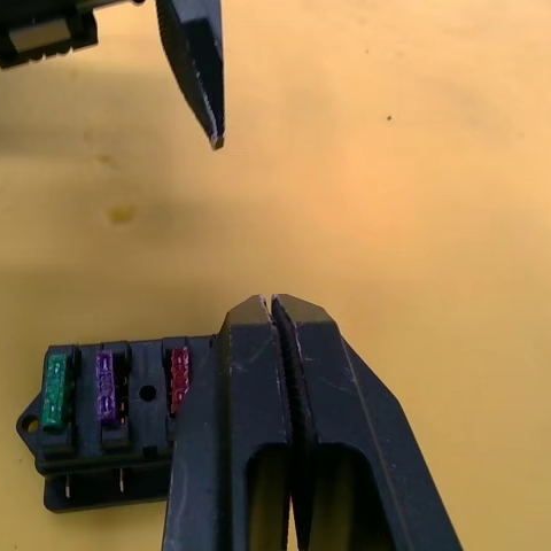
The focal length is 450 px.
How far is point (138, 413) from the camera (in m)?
0.126
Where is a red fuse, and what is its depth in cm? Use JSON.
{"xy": [180, 355], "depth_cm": 13.1}
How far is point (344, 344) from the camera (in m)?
0.074
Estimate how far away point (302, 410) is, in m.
0.065
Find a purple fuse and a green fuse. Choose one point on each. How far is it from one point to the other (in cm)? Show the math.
Purple fuse: pixel (107, 410), depth ≈ 11.9 cm
Green fuse: pixel (55, 389), depth ≈ 12.2 cm
Offset in the image plane ≈ 1.6 cm
Depth offset = 12.2 - 11.9 = 0.3 cm
Distance = sqrt(offset in the image plane^2 + depth offset^2) = sqrt(1.6^2 + 0.3^2) = 1.6 cm
